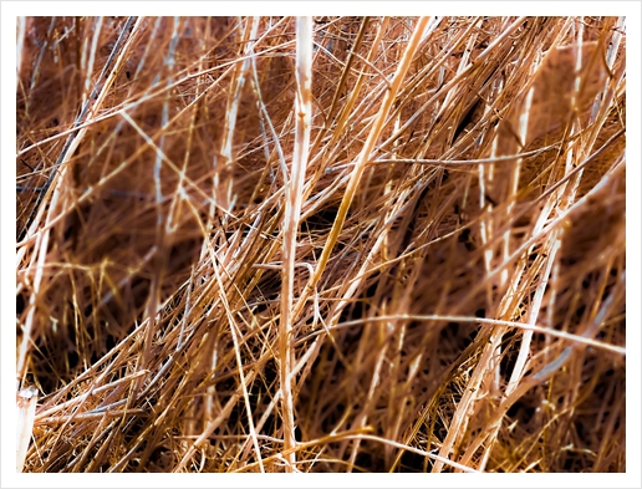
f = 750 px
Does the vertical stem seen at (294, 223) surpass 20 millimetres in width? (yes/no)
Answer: no
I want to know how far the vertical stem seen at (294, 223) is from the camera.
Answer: 55.1 centimetres
